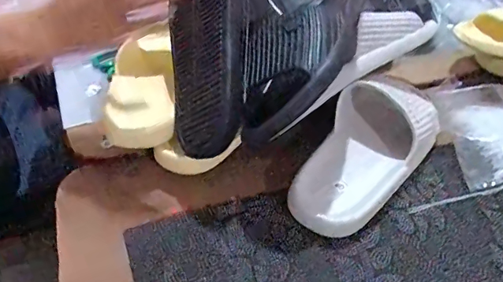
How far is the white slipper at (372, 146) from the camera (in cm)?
47.6
